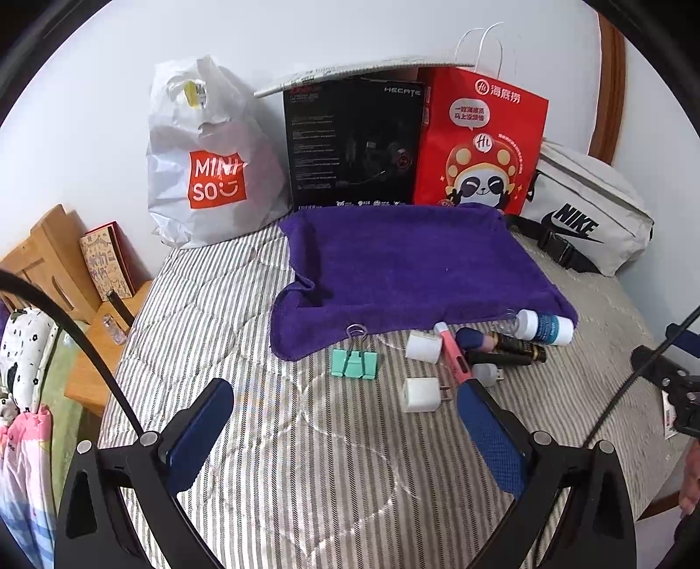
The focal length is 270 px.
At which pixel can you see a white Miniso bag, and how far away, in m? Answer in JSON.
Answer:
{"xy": [210, 166], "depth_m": 0.293}

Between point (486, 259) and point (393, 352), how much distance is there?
221 mm

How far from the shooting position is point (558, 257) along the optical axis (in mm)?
368

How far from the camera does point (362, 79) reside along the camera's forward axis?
281mm

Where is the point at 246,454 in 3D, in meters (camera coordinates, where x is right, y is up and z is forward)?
(-0.086, -0.131, 0.196)

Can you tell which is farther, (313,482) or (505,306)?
(505,306)

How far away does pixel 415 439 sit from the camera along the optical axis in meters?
0.206

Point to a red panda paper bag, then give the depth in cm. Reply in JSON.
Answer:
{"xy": [477, 145], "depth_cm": 34.2}

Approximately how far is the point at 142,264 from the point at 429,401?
76.0 centimetres

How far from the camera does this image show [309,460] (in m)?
0.195

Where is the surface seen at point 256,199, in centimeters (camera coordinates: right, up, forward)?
(-13.3, 15.5, 36.5)

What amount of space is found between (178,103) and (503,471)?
1.303ft

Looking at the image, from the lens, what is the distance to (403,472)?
0.186 metres

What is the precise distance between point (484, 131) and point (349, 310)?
0.367 metres

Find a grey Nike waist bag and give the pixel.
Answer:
[586,215]

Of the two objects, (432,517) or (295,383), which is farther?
(295,383)

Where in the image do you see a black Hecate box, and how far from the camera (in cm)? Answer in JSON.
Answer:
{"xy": [355, 145], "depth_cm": 35.9}

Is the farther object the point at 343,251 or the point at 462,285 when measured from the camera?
the point at 343,251

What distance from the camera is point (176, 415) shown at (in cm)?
7.4

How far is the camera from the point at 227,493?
0.169m

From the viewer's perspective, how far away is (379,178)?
40.4 cm
